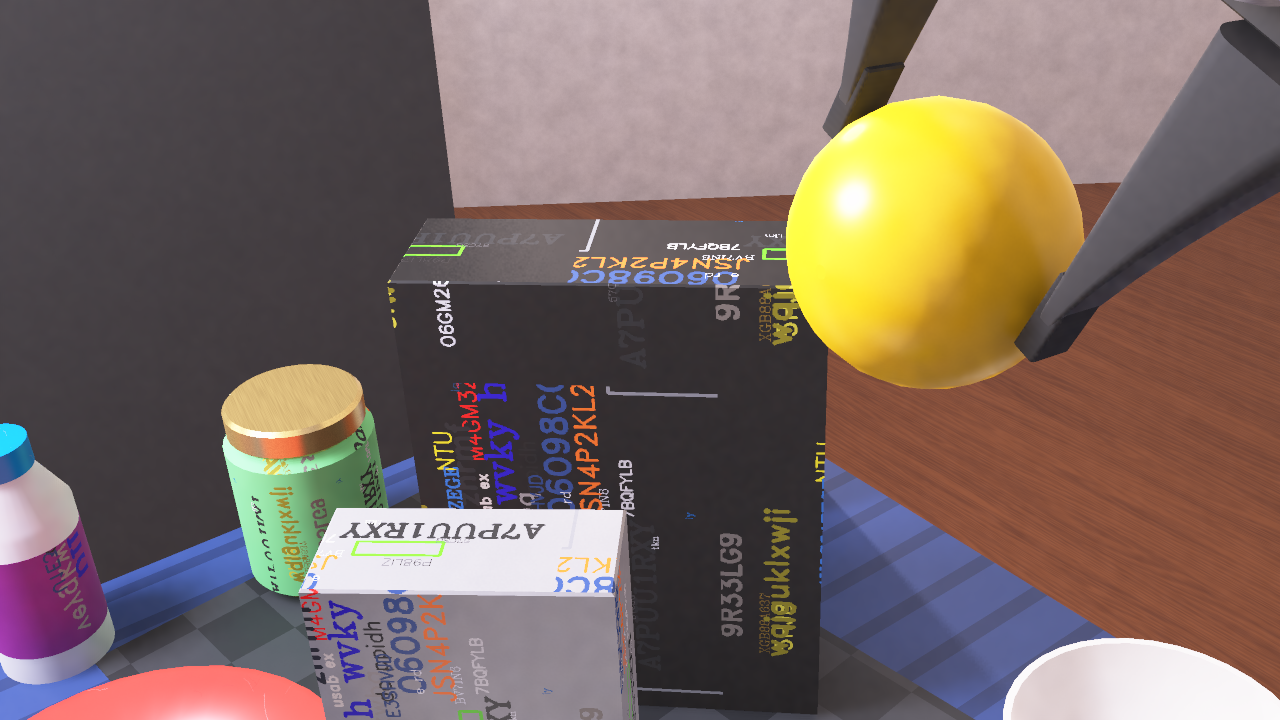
Ranking the point at 642,570 and the ball seen at 930,240 by distance from the camera, which comes out farther?
The point at 642,570.
how far between the box seen at 639,422 and the ball seen at 930,240
A rough figure will do. Don't use digits.
Twenty-five centimetres.
Find out if the jar seen at 298,464 is farther than 80 centimetres from the camera
Reply YES or NO.
NO.
Work out how far the point at 534,213 is from the camera's viewpoint. A rough figure will do. Don't use digits.
Three hundred forty centimetres.
What's the spatial distance between the point at 239,473 and the jar seen at 298,464? A rough figure will do. Don't use digits.
Three centimetres.
the camera and the box seen at 639,422 more than 34 centimetres apart? Reply YES or NO.
YES.
What's the camera's distance to the point at 798,520? A rough figure will do. Don't use digits.
Fifty-three centimetres.
How far from the camera would you say the point at 1033,26 is? A rough figure will do. Don't use digits.
Three hundred twenty-one centimetres.
